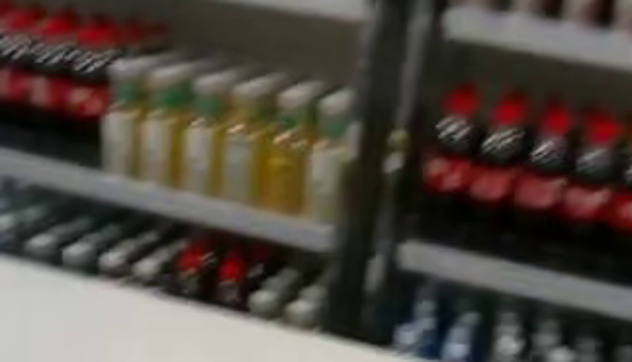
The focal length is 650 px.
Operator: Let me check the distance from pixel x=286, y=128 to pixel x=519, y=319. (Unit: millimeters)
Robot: 522 mm
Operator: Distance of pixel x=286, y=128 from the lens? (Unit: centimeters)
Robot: 106 cm
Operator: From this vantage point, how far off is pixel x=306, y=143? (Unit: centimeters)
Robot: 105 cm
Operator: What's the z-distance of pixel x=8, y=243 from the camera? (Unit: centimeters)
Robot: 122 cm
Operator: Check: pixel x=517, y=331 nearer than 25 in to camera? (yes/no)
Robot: No
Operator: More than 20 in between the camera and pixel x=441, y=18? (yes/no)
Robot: Yes
